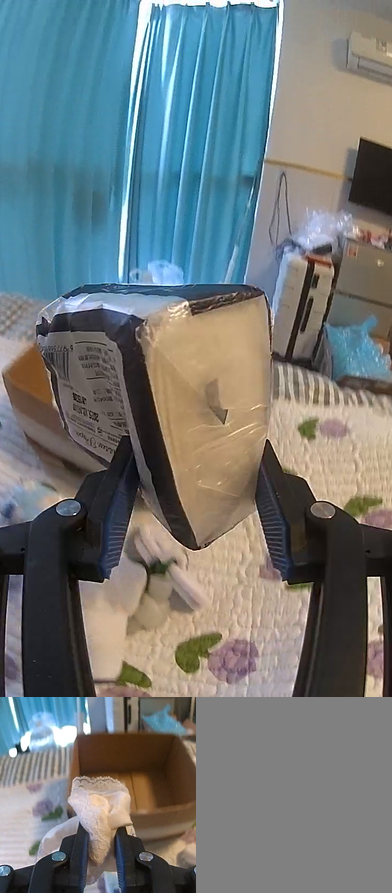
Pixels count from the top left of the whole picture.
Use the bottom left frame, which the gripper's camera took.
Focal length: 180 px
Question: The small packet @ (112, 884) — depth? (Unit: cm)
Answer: 24.8 cm.

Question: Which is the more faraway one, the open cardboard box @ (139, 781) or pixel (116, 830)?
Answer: The open cardboard box @ (139, 781).

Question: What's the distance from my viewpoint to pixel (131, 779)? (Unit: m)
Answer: 0.408 m.

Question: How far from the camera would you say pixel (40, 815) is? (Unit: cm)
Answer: 36.0 cm.

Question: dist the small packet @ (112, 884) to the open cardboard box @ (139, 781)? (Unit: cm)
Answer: 23.8 cm.

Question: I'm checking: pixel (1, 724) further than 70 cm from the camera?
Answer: Yep.

